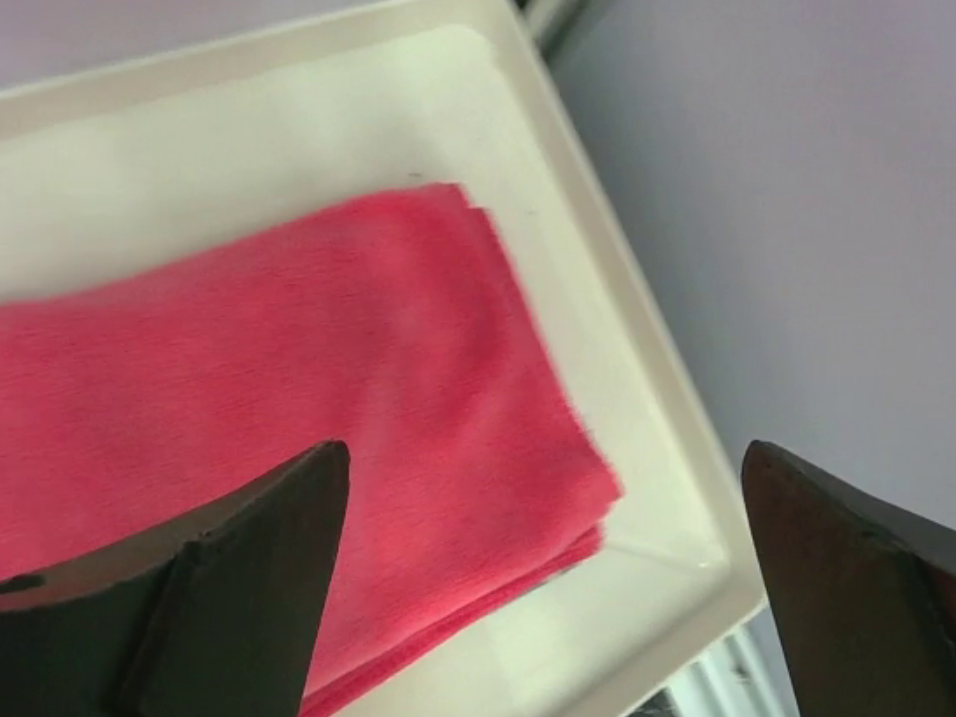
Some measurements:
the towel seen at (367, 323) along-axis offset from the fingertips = 8.6cm
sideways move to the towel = left: 6.2cm
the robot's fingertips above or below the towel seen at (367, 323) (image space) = below
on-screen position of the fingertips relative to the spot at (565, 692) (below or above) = above
